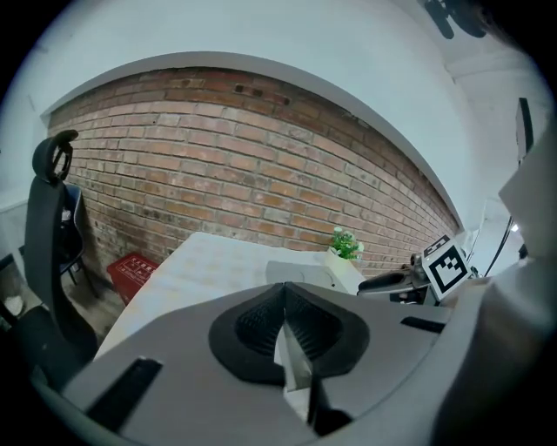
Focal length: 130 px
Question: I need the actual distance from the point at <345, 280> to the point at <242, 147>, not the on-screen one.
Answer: About 69.0 cm.

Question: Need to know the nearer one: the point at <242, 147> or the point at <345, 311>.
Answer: The point at <345, 311>.

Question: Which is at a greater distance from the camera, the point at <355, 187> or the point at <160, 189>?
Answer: The point at <355, 187>.

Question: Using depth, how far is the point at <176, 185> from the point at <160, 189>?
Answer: About 8.5 cm.

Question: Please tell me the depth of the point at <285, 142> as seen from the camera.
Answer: About 47.5 cm.

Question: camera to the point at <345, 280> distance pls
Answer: About 50.5 cm.

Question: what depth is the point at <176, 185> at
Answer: About 45.0 cm.

